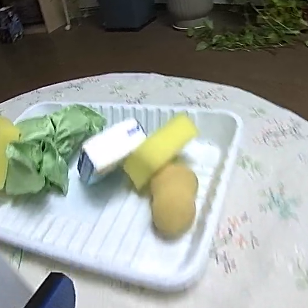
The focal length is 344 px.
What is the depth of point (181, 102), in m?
0.408
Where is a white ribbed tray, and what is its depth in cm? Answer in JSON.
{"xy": [195, 259], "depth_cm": 22.0}
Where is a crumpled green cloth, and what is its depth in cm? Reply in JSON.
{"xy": [50, 146], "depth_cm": 29.5}
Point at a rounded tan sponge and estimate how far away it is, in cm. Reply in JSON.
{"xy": [175, 205], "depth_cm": 25.5}
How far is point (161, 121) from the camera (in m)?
0.356
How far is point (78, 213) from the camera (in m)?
0.297
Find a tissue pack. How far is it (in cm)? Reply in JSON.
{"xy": [111, 150], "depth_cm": 26.4}
